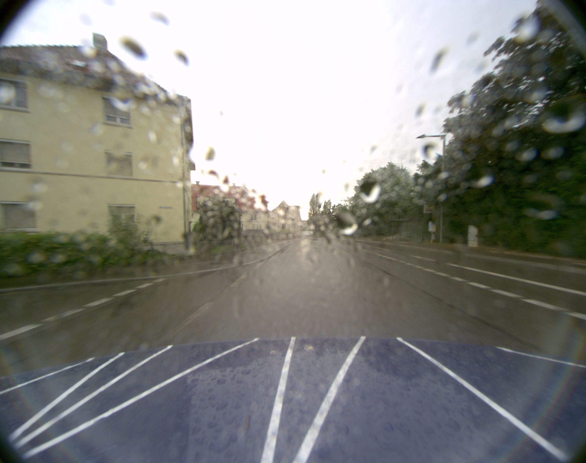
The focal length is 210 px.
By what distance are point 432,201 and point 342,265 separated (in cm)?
1058

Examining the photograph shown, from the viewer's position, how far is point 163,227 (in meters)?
11.9

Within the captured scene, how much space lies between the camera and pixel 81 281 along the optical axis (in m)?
7.99

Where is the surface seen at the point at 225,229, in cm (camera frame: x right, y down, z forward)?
(-601, -38, 1803)

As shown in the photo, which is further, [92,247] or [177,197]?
[177,197]

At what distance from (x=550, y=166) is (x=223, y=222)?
2035 cm

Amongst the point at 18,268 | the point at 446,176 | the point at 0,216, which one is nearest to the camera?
the point at 18,268

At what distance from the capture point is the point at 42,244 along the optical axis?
24.2ft

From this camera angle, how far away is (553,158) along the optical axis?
31.5 feet

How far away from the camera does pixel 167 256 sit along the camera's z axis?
10170 millimetres

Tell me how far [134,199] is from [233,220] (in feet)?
26.0

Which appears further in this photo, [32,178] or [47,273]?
[32,178]

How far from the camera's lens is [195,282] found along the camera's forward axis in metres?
7.03

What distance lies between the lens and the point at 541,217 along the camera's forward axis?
8.52 meters

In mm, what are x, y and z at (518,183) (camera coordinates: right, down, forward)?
(10505, -2352, 9636)

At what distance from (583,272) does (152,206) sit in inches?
712

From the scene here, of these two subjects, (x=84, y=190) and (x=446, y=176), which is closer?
(x=84, y=190)

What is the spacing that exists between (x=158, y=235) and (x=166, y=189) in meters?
2.66

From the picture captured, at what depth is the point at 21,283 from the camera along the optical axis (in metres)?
7.17

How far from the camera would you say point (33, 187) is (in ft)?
31.6

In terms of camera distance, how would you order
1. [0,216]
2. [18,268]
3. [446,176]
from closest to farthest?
[18,268]
[0,216]
[446,176]

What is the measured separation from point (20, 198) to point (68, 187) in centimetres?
176

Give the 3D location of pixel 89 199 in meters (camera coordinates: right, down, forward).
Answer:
(-10.43, -1.72, 10.48)
